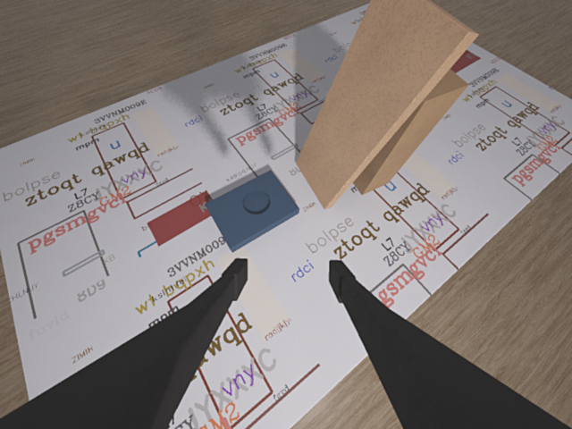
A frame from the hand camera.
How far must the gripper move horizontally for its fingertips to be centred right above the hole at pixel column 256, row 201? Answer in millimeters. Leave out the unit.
140
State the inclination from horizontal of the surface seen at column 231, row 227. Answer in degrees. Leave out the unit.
0
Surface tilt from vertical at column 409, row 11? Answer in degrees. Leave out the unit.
18
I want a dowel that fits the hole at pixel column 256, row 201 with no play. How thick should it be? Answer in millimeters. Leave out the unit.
43
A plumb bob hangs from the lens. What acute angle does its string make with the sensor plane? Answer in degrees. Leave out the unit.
66
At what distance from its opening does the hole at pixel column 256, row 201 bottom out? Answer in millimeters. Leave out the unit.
7
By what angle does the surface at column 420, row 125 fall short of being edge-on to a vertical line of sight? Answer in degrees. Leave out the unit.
0
